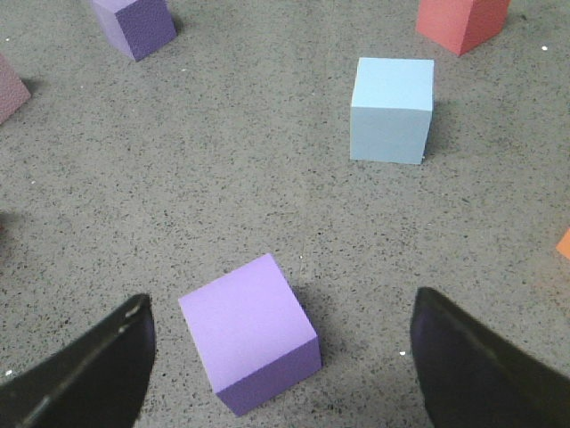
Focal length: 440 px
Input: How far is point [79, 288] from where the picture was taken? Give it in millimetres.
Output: Looks like 339 mm.
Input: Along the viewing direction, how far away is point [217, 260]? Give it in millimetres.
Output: 339 mm.
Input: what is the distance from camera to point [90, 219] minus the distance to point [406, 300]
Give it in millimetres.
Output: 71 mm farther.
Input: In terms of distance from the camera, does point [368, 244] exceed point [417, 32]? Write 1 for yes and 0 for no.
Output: 0
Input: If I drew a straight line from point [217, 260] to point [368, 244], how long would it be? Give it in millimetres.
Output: About 116 mm, straight-line.
